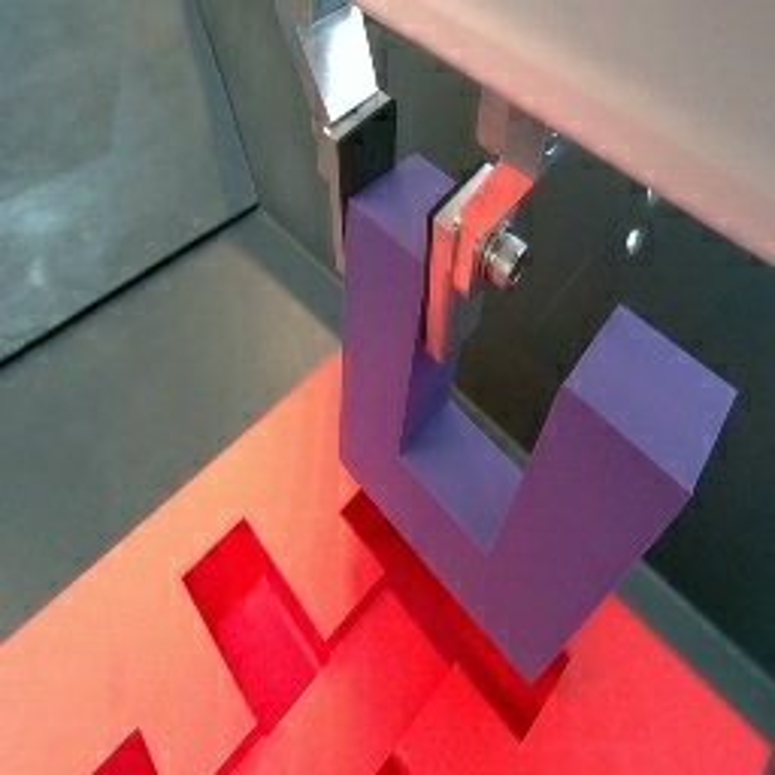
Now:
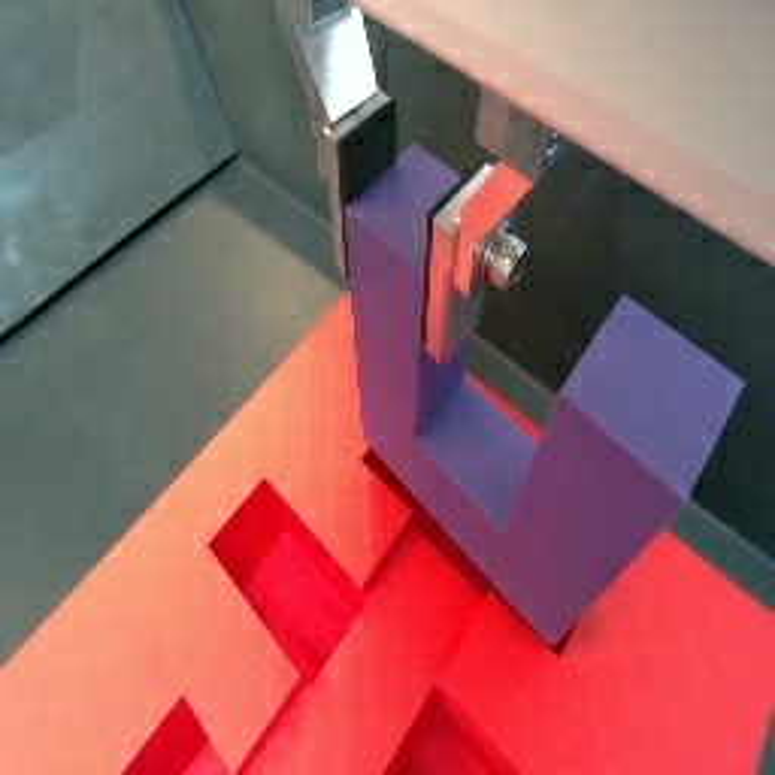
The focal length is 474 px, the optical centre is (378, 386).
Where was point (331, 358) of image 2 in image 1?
[321, 409]
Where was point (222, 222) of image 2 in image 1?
[237, 267]
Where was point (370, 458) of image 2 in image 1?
[350, 510]
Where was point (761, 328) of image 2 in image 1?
[748, 427]
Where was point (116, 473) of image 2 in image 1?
[108, 496]
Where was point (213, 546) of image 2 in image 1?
[187, 580]
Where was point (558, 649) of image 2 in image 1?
[522, 733]
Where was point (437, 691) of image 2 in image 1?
[395, 760]
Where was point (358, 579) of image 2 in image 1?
[325, 632]
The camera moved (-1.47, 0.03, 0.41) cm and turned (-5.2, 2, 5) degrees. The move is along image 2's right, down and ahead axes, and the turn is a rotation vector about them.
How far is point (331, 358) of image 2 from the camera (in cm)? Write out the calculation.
In image 1: (321, 409)
Lens distortion: small
Corrected for the turn = (321, 409) rotated by (5.2, -2, -5) degrees = (305, 372)
Shift in x = 305 − 331 = -26 px
Pixels from centre = 305 − 378 = -73 px
Depth = (focal length × move right − pixels from centre × move ahead) ÷ shift = (474 × (-1.47) − (-73) × 0.41) ÷ (-26) = (-696.78 − (-29.93)) ÷ (-26) = -666.85 ÷ (-26) = 25.6 cm
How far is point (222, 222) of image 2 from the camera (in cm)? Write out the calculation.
In image 1: (237, 267)
Lens distortion: small, but non-square pixels can throw off triangulation
Depth by eye ≈ 39.5 cm
